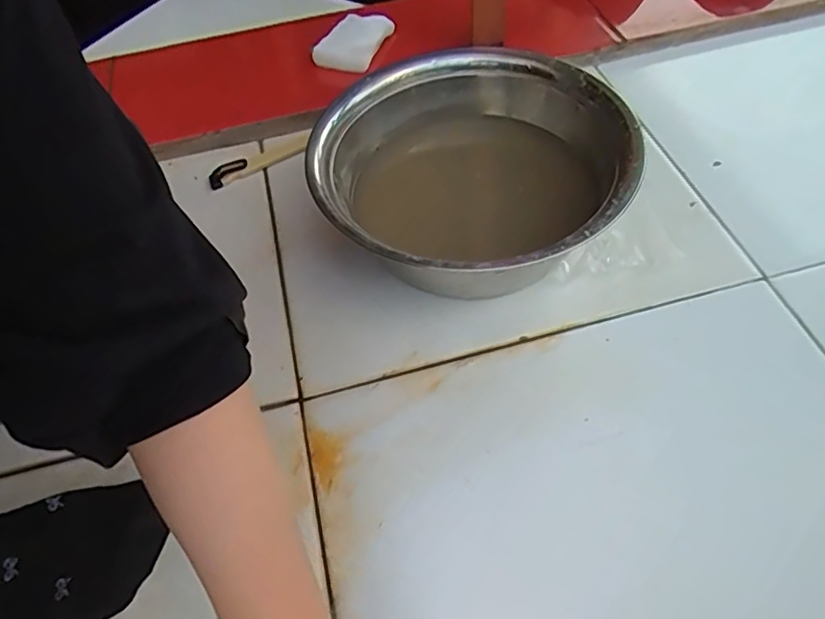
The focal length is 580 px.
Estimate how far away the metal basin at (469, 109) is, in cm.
50.9
